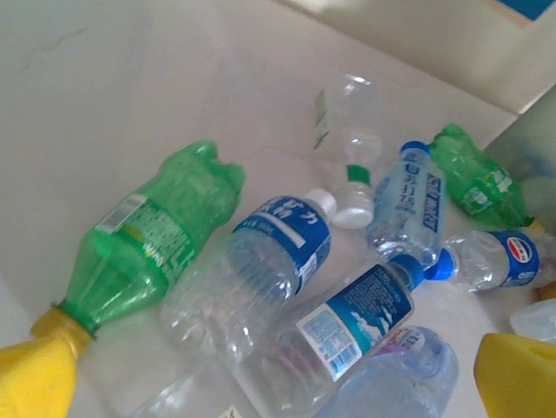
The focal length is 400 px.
**From where this photo was taken, how far away is the green bottle @ (x=150, y=238)?**
Close to 227 mm.

**Does the camera see point (x=288, y=327) from a shorter distance than point (x=488, y=281)?**
yes

**Is point (x=89, y=74) nearer than 600 mm to the camera or not?**
yes

**i need the depth for point (x=390, y=335)**
The camera is 277 mm from point (x=390, y=335).

**What is the depth value of point (x=73, y=14)?**
The camera is 382 mm from point (x=73, y=14).

**Less than 600 mm from the camera: is that where point (x=117, y=123) is?**
yes

